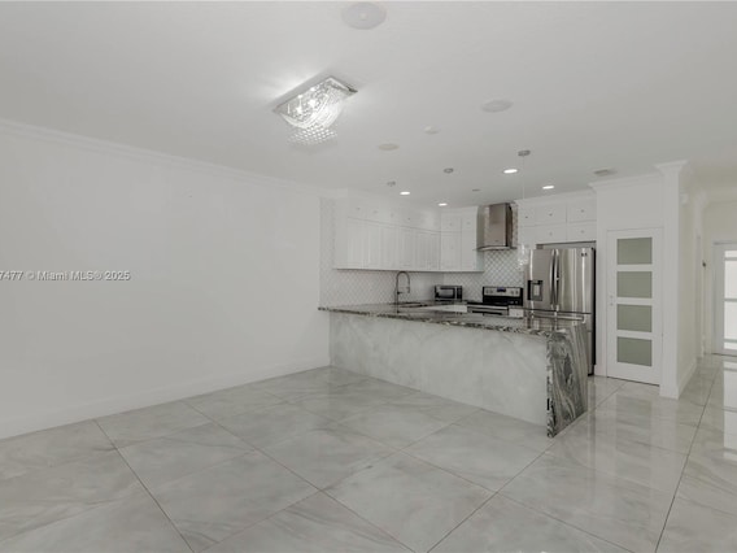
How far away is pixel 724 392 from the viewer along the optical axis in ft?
14.5

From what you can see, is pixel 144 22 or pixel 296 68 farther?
pixel 296 68

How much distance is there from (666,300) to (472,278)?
3333mm

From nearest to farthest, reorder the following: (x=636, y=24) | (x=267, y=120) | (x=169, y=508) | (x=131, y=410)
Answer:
(x=636, y=24)
(x=169, y=508)
(x=267, y=120)
(x=131, y=410)

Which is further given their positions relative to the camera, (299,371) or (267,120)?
(299,371)

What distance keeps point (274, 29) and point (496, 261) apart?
5834 millimetres

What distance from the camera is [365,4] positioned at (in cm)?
179

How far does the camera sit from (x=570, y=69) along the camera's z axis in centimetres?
232

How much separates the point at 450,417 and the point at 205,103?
3512 mm

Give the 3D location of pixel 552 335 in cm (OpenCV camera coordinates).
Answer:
(159, 51, 320)

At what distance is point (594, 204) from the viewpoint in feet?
17.7

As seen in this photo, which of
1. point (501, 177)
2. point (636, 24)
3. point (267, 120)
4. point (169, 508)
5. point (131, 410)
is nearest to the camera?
point (636, 24)

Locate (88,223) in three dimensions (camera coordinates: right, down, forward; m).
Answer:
(-2.70, -0.51, 3.72)

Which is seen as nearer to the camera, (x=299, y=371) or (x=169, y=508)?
(x=169, y=508)

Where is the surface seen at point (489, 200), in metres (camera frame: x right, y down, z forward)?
(2.08, -1.30, 6.34)

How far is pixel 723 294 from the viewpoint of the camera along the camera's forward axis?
6.52 metres

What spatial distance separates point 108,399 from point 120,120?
2666 mm

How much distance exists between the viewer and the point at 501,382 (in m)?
3.81

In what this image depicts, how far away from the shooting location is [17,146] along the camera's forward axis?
3.37 metres

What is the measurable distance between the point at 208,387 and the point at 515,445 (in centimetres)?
345

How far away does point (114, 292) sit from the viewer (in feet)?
12.7

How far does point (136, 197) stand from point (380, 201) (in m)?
3.49

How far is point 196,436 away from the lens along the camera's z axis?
3305 mm
